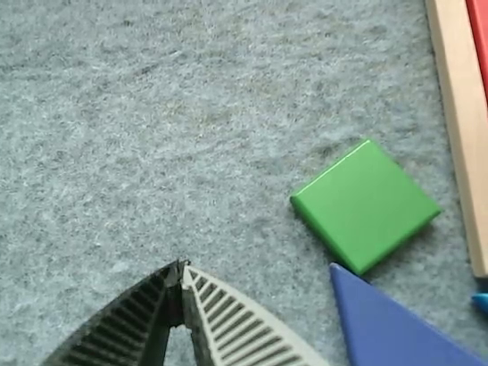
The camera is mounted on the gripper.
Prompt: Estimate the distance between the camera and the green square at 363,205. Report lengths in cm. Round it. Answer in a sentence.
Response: The depth is 13 centimetres.

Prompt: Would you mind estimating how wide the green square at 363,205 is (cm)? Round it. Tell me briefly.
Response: Close to 4 centimetres.

